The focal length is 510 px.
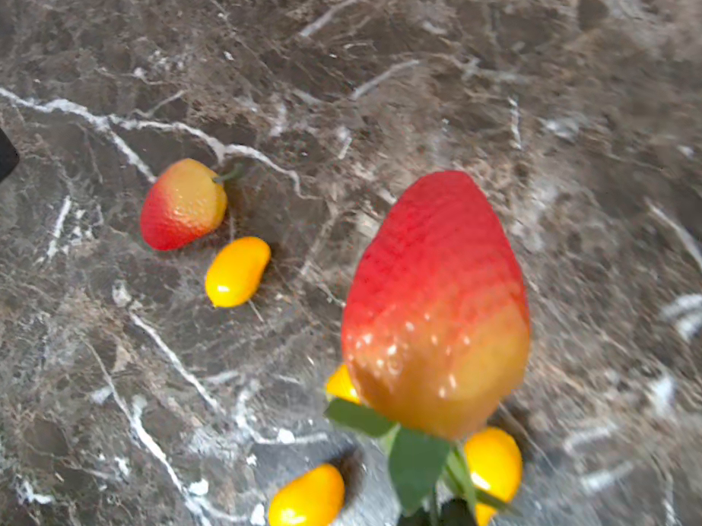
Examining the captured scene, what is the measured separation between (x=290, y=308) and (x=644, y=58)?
0.702 feet

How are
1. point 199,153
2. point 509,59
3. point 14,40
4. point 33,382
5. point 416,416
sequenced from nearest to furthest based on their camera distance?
point 416,416 < point 509,59 < point 199,153 < point 33,382 < point 14,40

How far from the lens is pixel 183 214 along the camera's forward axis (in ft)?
0.960

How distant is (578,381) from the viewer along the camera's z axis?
21.6cm

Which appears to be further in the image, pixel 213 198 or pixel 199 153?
pixel 199 153

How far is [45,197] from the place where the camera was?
1.260ft

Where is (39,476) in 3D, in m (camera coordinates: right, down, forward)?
(-0.183, 0.120, 0.353)

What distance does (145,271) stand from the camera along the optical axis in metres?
0.336

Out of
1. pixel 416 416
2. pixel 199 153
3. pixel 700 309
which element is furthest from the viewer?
pixel 199 153

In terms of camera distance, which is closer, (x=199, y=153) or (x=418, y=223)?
(x=418, y=223)

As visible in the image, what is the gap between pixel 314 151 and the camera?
0.960 feet

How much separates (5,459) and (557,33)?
0.406 m

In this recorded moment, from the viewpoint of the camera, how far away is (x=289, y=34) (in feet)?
1.017

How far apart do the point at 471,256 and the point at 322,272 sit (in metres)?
0.190

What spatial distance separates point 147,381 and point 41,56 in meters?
0.243

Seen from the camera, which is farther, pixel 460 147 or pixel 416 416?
pixel 460 147

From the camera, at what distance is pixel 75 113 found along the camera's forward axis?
1.253 feet

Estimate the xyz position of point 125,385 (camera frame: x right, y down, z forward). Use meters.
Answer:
(-0.128, 0.067, 0.332)

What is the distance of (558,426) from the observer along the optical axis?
218 mm

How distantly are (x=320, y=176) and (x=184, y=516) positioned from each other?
0.615ft

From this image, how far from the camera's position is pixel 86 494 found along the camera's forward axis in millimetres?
335

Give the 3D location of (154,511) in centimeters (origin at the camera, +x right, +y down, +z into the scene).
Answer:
(-10.4, 12.7, 31.1)

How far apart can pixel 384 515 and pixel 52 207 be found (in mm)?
290
